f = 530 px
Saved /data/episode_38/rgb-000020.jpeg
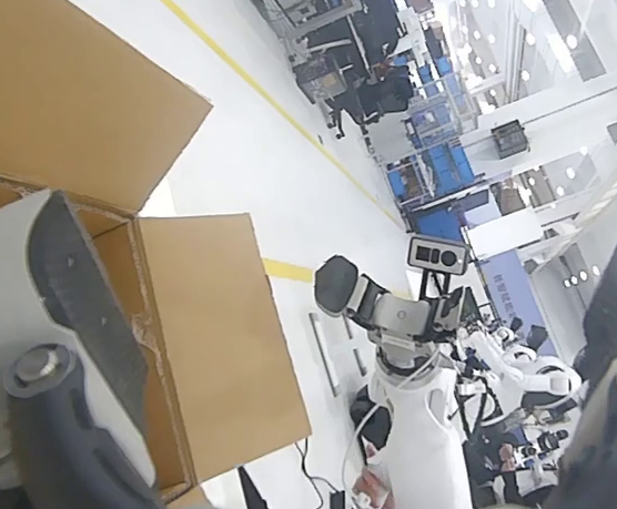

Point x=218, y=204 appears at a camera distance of 2.57 metres.
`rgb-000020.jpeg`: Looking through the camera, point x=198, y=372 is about 0.47 metres away.
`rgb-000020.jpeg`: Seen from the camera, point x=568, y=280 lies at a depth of 8.35 metres.
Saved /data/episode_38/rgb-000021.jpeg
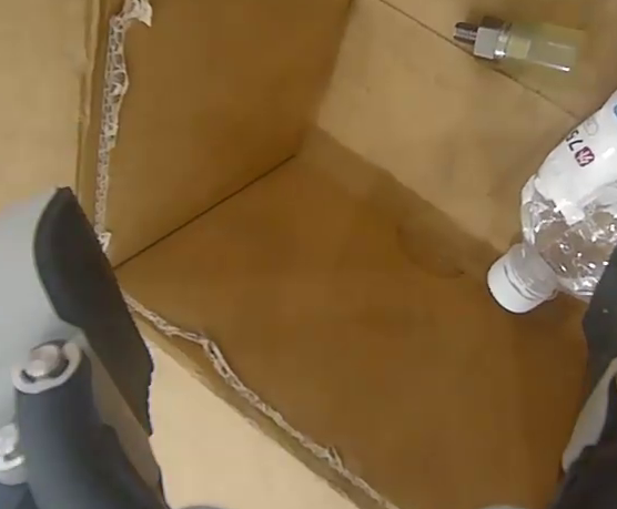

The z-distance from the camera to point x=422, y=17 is 0.26 metres.
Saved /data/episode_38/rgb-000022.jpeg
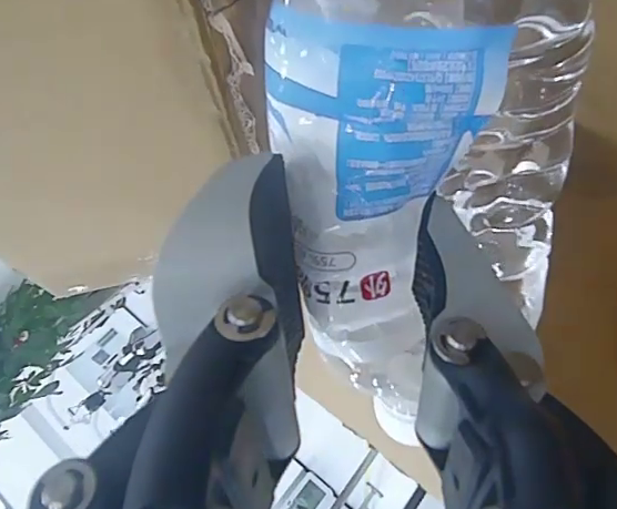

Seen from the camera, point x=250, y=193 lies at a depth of 0.11 metres.
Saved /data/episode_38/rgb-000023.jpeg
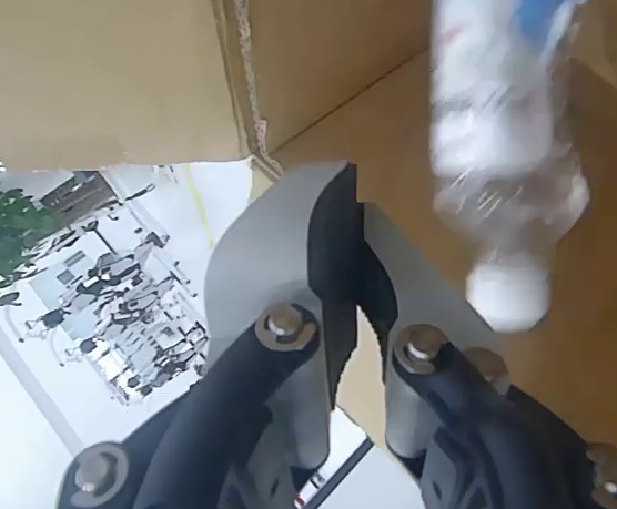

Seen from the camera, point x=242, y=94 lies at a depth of 0.23 metres.
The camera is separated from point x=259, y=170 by 0.27 metres.
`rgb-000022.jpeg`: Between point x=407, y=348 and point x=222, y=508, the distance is 0.08 metres.
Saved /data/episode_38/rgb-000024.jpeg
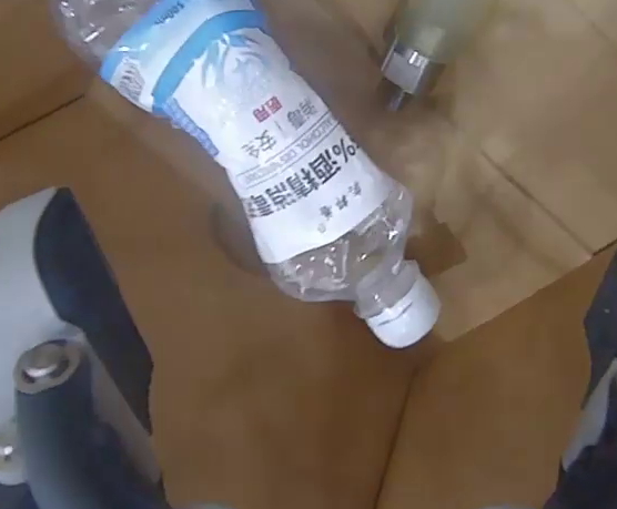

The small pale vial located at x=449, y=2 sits 0.17 metres from the camera.
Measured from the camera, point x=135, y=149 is 0.26 metres away.
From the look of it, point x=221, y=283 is 0.26 metres from the camera.
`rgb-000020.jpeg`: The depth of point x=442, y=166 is 7.32 metres.
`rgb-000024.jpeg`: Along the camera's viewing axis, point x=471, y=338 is 0.26 metres out.
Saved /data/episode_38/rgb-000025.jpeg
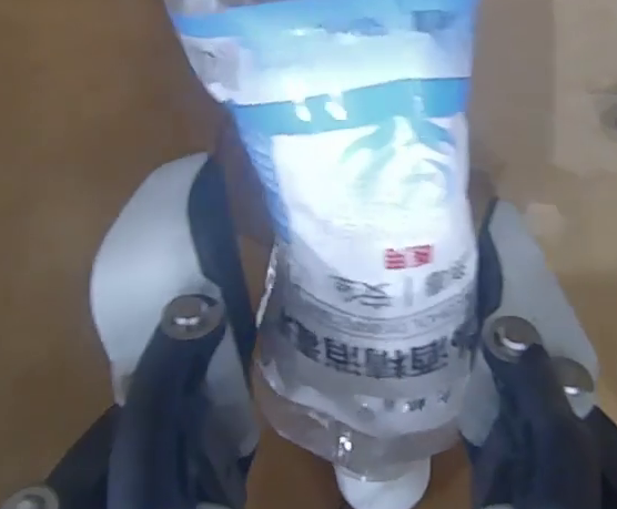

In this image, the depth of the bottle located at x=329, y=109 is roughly 0.08 metres.
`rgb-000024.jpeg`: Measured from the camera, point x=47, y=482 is 0.07 metres away.
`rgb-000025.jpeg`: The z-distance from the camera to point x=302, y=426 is 0.11 metres.
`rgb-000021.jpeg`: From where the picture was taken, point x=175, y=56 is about 0.19 metres away.
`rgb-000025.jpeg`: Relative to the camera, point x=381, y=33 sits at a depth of 0.08 metres.
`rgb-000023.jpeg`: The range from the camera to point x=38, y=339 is 4.84 metres.
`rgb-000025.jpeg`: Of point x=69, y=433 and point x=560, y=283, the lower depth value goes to point x=69, y=433.
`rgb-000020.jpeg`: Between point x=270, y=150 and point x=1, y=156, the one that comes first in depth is point x=1, y=156.
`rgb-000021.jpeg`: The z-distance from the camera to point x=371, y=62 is 0.29 metres.
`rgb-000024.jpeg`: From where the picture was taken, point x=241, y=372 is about 0.24 metres away.
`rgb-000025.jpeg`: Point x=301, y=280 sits 0.10 metres from the camera.
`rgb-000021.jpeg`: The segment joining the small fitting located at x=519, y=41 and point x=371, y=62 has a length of 0.09 metres.
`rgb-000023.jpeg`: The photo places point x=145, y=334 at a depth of 4.97 metres.
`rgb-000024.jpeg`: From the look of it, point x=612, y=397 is 0.08 metres from the camera.
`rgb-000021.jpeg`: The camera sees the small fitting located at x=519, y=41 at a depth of 0.23 metres.
